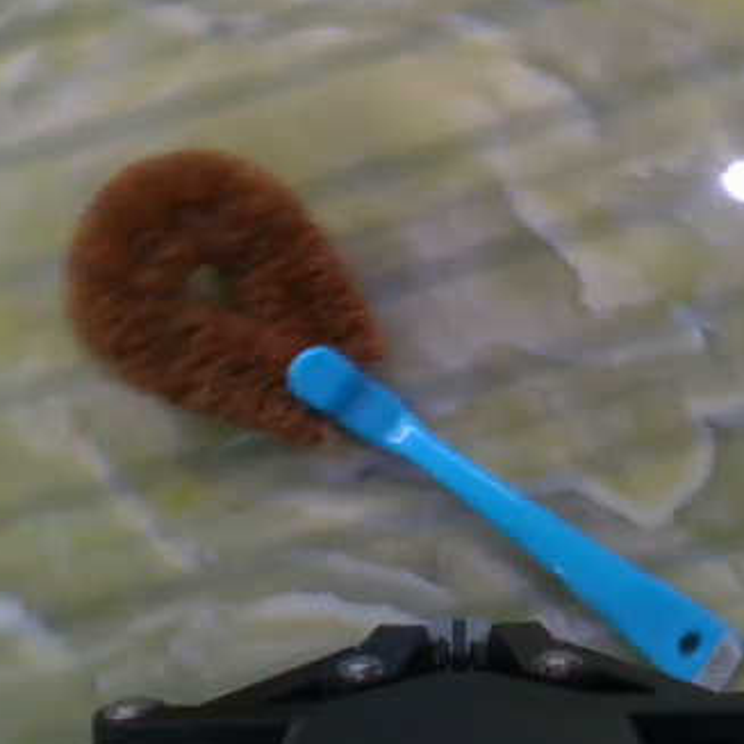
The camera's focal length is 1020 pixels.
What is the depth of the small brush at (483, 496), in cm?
34.8
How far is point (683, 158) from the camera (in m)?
0.364
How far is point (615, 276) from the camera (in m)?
0.363
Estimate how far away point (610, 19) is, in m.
0.364
